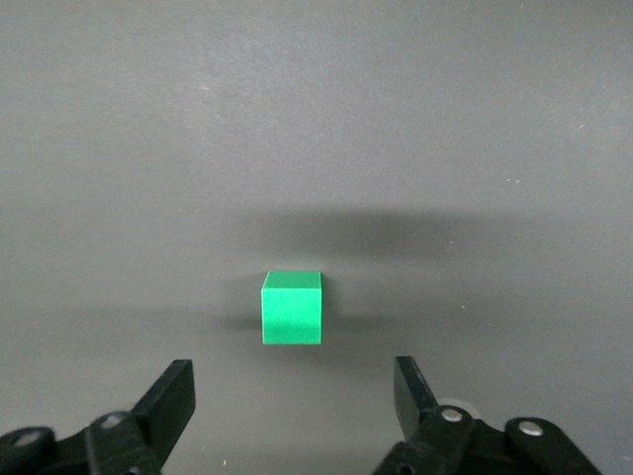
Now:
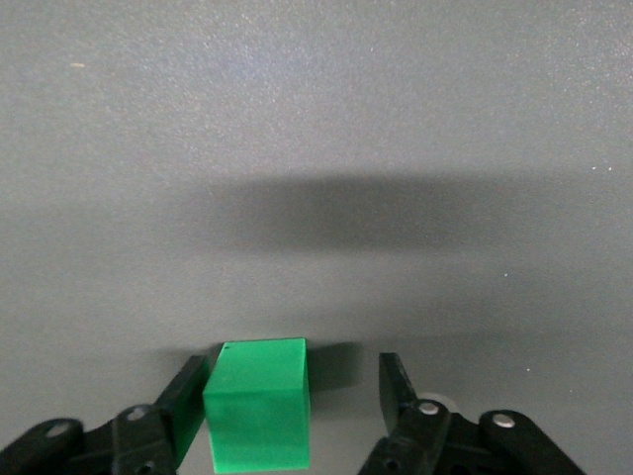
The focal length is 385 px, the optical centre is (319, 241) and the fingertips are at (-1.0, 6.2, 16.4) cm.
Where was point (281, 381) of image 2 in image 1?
[306, 286]
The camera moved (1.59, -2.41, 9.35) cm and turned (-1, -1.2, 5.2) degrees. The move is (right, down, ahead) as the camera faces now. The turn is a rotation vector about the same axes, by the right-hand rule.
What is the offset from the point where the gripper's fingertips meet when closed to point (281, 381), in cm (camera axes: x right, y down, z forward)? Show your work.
In image 1: (306, 286)
Lens distortion: small
Corrected for the turn = (306, 286) rotated by (1, 1.2, -5.2) degrees = (318, 280)
Parallax in y = 280 − 381 = -101 px
Pixels from centre = 280 − 241 = 39 px
Depth = (focal length × move down − pixels from centre × move ahead) / parallax = (385 × (-2.41) − 39 × 9.35) / (-101) = (-927.85 − 364.65) / (-101) = -1292.5 / (-101) = 12.8 cm
Right of the camera = (x − centre x) × depth / focal length = (281 − 319) × 12.8 / 385 = -1.3 cm
Down from the camera = (y − centre y) × depth / focal length = (381 − 241) × 12.8 / 385 = 4.7 cm
Offset = (right, down, depth) − fingertips = (-1.3, 4.7, 12.8) − (-1.0, 6.2, 16.4) = (-0.3, -1.5, -3.6) cm
Between the fingers? no
